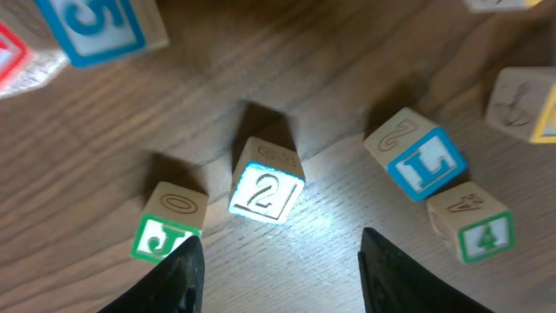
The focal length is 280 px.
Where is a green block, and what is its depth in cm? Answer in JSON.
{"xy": [485, 237], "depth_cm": 15.5}
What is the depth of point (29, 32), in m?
0.10
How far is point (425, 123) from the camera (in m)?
0.13
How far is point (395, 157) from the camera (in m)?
0.13
